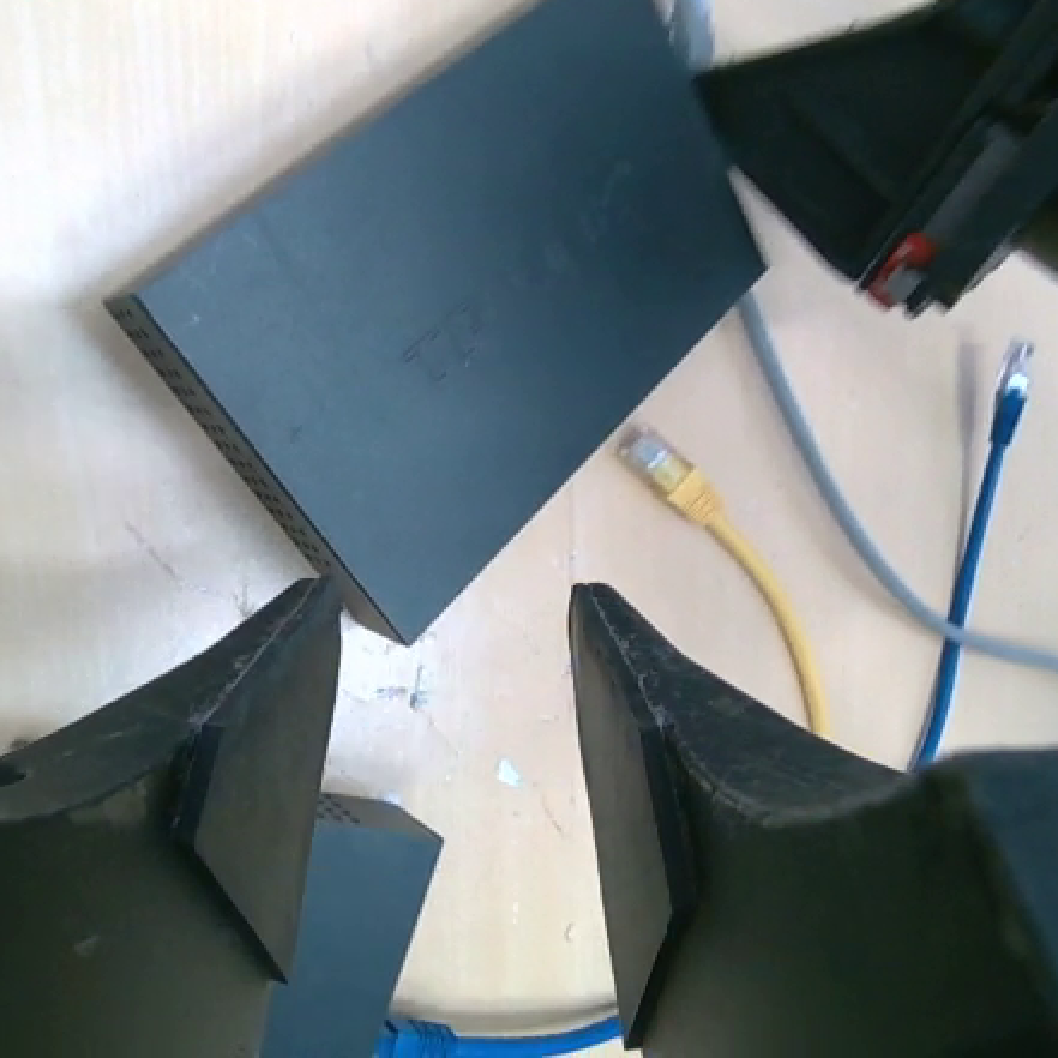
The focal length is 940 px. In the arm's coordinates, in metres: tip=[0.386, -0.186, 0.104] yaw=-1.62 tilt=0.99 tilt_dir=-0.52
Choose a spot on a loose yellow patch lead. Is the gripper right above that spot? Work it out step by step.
Loose yellow patch lead: pixel (660, 466)
Going straight down, the gripper lands at: (255, 550)
Offset right in the image ≈ 0.128 m
Offset up in the image ≈ 0.018 m
Image right, in the arm's axes = (cos(yaw), sin(yaw)) = (cos(-1.62), sin(-1.62)) = (-0.049, -0.999)
Image up, in the arm's axes = (-sin(yaw), cos(yaw)) = (0.999, -0.049)
Move = offset right × image right + offset up × image up = 0.128 × (-0.049, -0.999) + 0.018 × (0.999, -0.049) = (0.012, -0.129) m
Target = tip + move = (0.386, -0.186) + (0.012, -0.129) = (0.398, -0.315) m
Distance to move = √(0.012² + (-0.129)²) = 0.130 m
Lined up (within 0.02 m)? 0.130 ≥ 0.02, so no
